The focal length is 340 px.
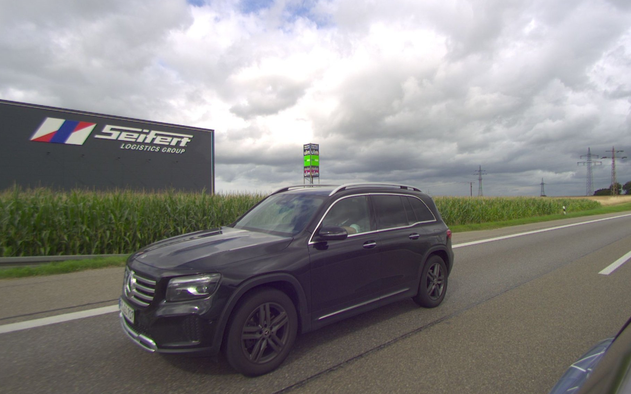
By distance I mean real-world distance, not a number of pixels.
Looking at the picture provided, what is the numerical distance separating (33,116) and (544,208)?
63.4m

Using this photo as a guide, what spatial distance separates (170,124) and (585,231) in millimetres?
55961

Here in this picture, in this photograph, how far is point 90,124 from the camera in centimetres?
4831

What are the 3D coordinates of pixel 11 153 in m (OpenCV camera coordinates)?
(-38.56, -5.29, 42.49)

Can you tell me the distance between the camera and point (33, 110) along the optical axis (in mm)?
44047

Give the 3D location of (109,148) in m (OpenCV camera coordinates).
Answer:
(-30.58, -6.89, 49.99)

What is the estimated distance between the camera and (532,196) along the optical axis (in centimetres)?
4009

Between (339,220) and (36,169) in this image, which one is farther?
(36,169)

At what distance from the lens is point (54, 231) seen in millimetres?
9571

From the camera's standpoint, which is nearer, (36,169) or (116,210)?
(116,210)

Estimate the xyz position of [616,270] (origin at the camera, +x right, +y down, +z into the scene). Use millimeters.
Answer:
(6260, 1465, 7325)

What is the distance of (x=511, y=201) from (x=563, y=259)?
92.3 ft

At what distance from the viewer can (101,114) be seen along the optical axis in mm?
49392

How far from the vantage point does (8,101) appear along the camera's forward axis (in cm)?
4235

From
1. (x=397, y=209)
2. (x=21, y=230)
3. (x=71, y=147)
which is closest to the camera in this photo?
(x=397, y=209)

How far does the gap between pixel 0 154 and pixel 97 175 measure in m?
10.8

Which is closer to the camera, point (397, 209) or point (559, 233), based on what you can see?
point (397, 209)

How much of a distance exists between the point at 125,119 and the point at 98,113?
3.65 m

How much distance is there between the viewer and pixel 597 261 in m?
8.18

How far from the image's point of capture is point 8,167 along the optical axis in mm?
42233

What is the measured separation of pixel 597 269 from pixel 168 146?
58030 mm

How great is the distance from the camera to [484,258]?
339 inches

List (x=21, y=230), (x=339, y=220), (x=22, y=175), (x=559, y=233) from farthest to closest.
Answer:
(x=22, y=175) > (x=559, y=233) > (x=21, y=230) > (x=339, y=220)
